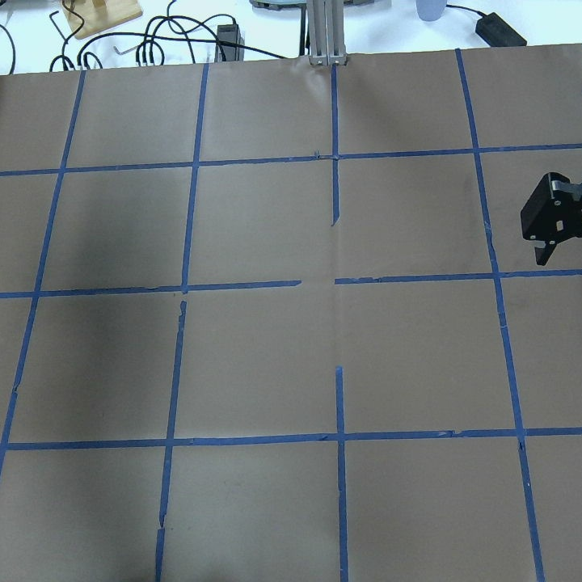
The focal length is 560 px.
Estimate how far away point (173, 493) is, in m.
0.766
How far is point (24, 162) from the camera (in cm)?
101.9
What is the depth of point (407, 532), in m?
0.731
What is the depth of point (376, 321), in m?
0.855
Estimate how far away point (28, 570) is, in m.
0.738
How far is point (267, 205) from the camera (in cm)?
94.9
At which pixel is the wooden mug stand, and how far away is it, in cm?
(96, 14), 126.0 cm
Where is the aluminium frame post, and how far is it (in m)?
(326, 18), 0.973 m
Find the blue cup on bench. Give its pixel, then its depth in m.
(429, 10), 1.190 m
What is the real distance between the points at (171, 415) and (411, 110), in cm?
65.9
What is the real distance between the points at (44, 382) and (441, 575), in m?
0.619
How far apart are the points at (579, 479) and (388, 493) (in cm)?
25.3
